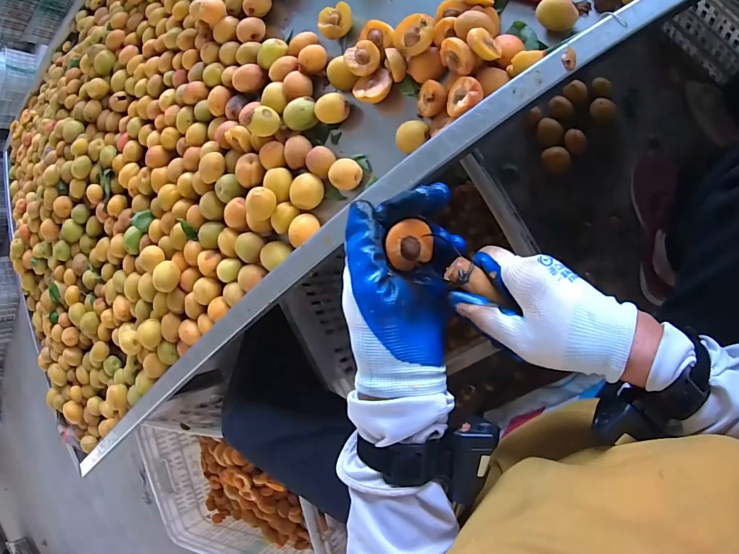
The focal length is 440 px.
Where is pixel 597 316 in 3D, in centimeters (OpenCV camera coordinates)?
(15.4, 2.6, 26.5)

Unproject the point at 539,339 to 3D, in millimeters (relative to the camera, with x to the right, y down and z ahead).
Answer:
(115, 42, 277)

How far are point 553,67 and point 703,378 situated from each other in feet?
0.908

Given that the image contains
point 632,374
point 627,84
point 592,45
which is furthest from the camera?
point 627,84

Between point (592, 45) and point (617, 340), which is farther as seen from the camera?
point (592, 45)

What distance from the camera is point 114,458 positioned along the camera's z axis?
4.748ft

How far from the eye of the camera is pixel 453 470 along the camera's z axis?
30.9 centimetres

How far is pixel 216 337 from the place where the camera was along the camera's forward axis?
503mm

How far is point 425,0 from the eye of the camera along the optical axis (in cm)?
41.9

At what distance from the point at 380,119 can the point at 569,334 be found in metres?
0.317

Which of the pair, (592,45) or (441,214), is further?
(441,214)

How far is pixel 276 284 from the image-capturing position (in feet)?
1.502

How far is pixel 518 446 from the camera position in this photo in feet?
1.199

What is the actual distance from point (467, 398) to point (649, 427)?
596 mm

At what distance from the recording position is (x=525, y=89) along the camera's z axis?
1.083ft

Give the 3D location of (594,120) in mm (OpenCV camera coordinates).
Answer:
(394, -286, 666)

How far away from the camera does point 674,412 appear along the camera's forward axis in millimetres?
248

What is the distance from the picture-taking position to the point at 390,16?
0.442 meters

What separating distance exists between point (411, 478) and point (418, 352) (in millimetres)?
98

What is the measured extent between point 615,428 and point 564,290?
0.355ft

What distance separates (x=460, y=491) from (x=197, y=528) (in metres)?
0.988

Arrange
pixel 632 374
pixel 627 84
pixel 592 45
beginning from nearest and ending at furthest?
pixel 632 374 → pixel 592 45 → pixel 627 84

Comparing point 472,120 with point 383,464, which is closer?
point 383,464
